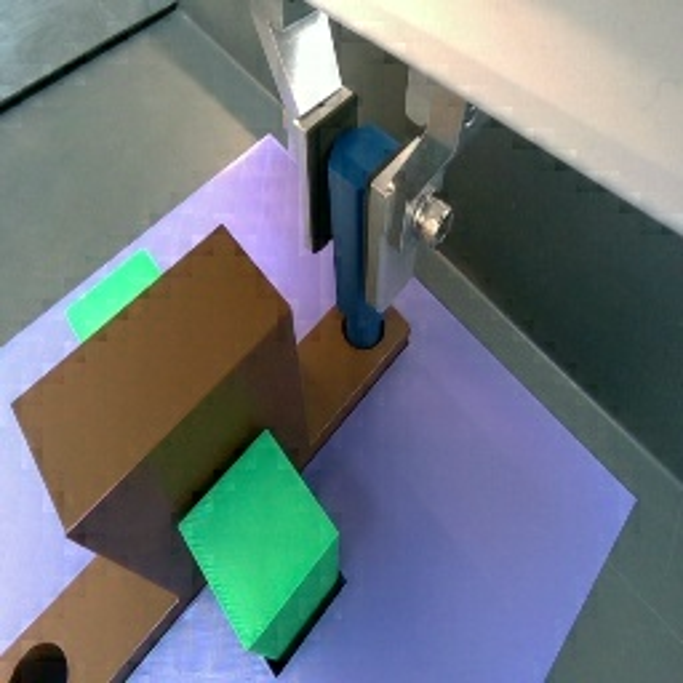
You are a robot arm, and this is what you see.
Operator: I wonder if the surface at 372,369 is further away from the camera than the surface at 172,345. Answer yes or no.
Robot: yes
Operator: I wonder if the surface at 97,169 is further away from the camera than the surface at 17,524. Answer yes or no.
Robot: yes
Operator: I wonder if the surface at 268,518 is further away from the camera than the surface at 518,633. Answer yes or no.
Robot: no
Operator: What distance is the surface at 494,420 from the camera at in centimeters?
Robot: roughly 17.6 centimeters
